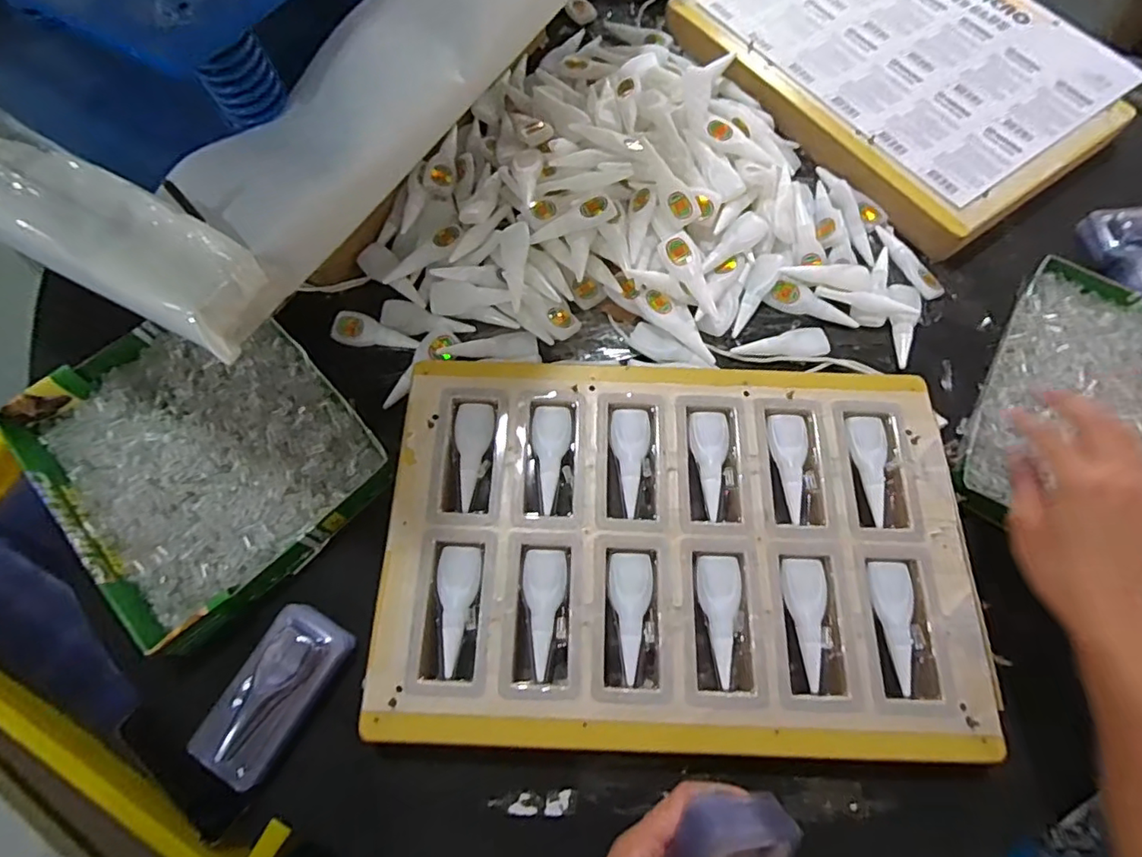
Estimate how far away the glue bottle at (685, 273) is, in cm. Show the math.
Edges: (675, 233), (715, 318)
Physical span ≈ 8.2 cm
Span in the image = √((715 − 675)² + (318 − 233)²) = 94 px
Focal length ≈ 570 px
Depth = focal length × physical span ÷ span in the image = 570 × 8.2 ÷ 94 = 49.7 cm
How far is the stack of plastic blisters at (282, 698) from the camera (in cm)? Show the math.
Edges: (328, 617), (215, 776)
Physical span ≈ 13.5 cm
Span in the image = √((328 − 215)² + (776 − 617)²) = 195 px
Depth = focal length × physical span ÷ span in the image = 570 × 13.5 ÷ 195 = 39.5 cm
